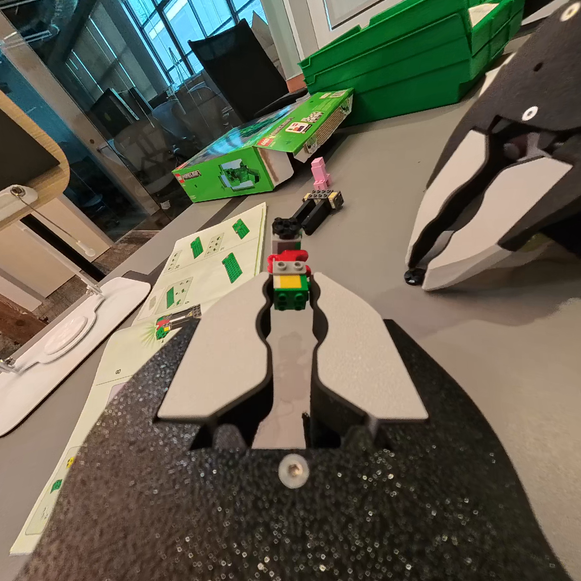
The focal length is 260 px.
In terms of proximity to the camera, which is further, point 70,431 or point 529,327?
point 70,431

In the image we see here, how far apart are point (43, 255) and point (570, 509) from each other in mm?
4020

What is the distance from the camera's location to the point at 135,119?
4.09 m

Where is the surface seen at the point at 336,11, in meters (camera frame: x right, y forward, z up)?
(0.576, 3.239, 3.491)

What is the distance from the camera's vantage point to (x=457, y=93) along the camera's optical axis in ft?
1.25

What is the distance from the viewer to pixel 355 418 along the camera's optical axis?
0.07 meters

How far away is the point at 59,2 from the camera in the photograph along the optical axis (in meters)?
3.65

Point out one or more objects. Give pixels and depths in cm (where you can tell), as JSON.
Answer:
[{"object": "grey worktop", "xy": [448, 367]}, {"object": "green set box", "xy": [250, 160], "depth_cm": 41.8}]

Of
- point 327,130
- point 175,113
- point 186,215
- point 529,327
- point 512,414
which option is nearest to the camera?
point 512,414

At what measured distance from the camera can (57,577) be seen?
3.8 cm

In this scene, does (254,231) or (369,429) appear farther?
(254,231)

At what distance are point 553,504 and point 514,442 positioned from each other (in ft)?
0.07

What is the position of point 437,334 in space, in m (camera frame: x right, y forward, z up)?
(0.093, 0.161, -0.028)

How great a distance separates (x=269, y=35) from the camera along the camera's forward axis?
11.609 ft

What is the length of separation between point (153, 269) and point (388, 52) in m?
0.50

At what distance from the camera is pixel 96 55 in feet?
13.53

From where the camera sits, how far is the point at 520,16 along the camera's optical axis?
412 mm

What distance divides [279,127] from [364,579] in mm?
487
